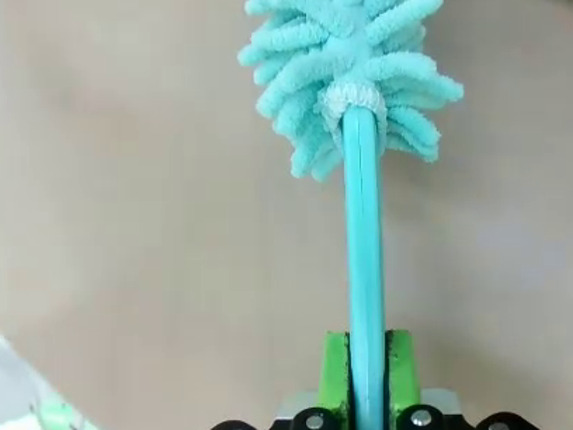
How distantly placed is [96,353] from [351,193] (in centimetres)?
30.0

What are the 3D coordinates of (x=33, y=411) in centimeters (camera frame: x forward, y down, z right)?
(53.6, 23.6, -31.5)

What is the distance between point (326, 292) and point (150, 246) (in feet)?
0.438

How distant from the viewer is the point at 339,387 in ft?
0.392

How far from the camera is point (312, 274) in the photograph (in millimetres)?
307

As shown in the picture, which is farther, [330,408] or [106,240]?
[106,240]

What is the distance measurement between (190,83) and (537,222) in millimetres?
254

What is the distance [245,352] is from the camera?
317 millimetres

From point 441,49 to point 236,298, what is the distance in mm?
204

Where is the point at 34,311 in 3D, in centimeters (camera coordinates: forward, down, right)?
(39.3, 8.1, -21.7)

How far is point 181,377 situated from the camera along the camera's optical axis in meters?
0.332

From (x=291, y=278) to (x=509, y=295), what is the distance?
0.429ft

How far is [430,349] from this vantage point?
0.901ft

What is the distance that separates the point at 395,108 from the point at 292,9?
46 mm

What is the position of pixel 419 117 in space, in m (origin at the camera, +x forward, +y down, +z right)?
(0.158, -0.032, 0.042)

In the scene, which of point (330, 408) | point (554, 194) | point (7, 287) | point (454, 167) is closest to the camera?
point (330, 408)

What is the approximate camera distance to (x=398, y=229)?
0.291m

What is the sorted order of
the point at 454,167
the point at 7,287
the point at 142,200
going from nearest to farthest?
the point at 454,167 < the point at 142,200 < the point at 7,287

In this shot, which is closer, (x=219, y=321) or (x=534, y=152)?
(x=534, y=152)

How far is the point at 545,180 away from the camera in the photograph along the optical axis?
0.262 m

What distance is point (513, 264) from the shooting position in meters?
0.263

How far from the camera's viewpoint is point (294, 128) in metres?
0.159

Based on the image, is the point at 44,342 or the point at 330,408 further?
the point at 44,342
